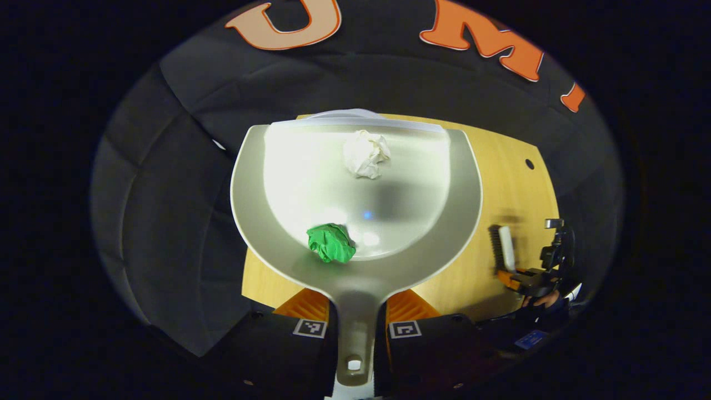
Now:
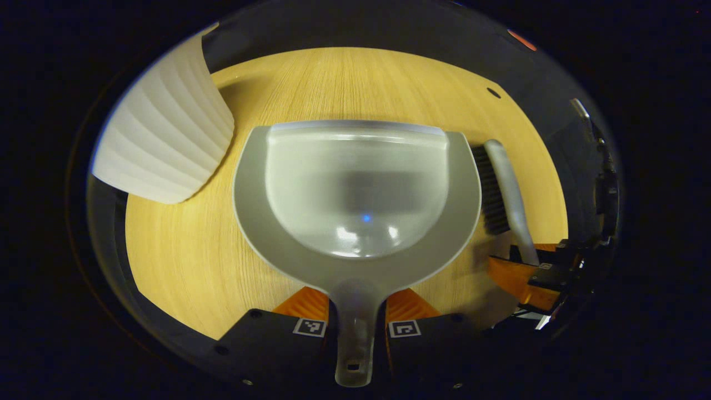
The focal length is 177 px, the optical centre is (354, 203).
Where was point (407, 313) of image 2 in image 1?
on the gripper
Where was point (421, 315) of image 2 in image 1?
on the gripper
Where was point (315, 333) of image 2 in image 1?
on the gripper
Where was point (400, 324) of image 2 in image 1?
on the gripper
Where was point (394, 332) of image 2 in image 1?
on the gripper
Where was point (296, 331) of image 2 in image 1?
on the gripper
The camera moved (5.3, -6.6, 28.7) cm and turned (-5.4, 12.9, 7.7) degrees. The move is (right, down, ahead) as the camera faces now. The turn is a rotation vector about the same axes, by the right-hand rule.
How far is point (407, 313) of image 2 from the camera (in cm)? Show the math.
In image 1: it moves with the camera, so can't triangulate
Estimated depth ≈ 7.9 cm
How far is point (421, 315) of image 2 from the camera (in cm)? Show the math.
In image 1: it moves with the camera, so can't triangulate
Estimated depth ≈ 7.5 cm
